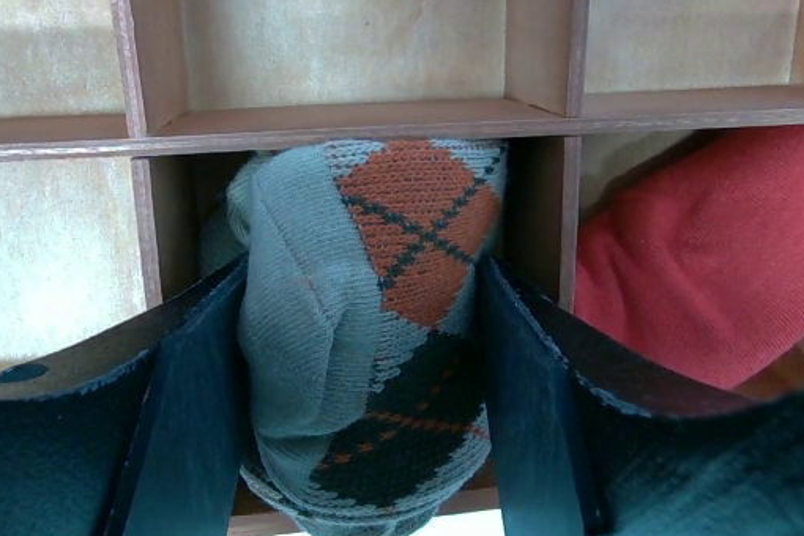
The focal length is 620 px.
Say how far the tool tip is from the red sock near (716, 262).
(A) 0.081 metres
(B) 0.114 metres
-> A
